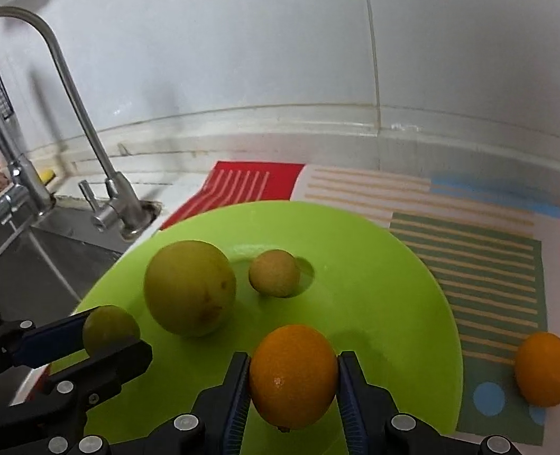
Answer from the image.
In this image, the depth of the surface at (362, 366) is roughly 13cm.
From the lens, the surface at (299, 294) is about 18cm away.
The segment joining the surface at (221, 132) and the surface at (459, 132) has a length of 21cm.
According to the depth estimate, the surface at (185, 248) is 16cm from the camera.
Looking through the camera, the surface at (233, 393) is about 9cm away.
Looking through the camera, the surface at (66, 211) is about 40cm away.
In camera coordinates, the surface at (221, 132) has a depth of 30cm.
